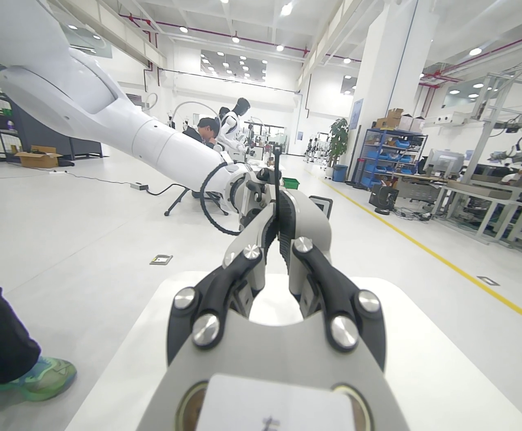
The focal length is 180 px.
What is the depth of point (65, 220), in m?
1.76
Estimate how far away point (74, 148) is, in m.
3.58
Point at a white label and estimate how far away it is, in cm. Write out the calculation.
Pixel: (236, 403)
Endpoints: (203, 402), (350, 402)
Span in pixels = 350 − 203 = 147 px
Actual span ≈ 3.6 cm
Depth = focal length × actual span / span in pixels = 180 × 3.6 / 147 = 4.4 cm
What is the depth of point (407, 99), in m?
4.30
